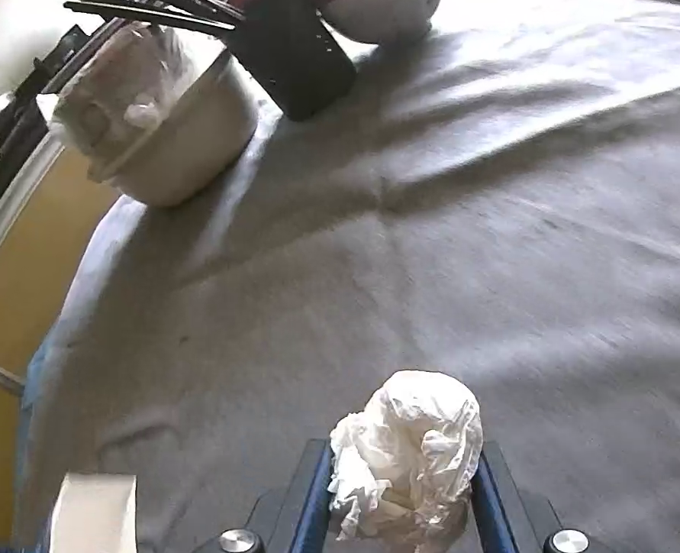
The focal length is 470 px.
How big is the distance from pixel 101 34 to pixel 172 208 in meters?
0.463

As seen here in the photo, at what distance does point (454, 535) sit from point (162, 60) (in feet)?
1.239

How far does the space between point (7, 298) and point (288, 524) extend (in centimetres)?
59.1

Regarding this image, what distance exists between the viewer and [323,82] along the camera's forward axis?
36.0 cm

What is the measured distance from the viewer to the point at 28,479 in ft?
1.085

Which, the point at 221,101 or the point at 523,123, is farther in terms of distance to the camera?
the point at 221,101

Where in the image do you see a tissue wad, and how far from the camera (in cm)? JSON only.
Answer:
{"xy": [413, 464], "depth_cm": 10.0}

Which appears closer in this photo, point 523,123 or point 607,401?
point 607,401

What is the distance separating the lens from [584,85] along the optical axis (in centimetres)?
23.0

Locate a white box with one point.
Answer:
(96, 521)

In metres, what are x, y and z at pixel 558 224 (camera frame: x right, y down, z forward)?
(0.095, -0.025, 0.190)

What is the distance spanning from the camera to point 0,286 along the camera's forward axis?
0.490 meters

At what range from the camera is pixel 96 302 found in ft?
1.369

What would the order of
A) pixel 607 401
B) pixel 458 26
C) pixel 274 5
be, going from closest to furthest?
1. pixel 607 401
2. pixel 274 5
3. pixel 458 26

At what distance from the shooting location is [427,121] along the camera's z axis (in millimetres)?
282

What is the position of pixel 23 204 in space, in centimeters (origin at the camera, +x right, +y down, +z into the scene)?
(-42.5, -10.7, 51.9)

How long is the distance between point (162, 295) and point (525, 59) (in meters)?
0.309

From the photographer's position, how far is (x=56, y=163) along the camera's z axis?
55.8 cm

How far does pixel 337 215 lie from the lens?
27.6cm
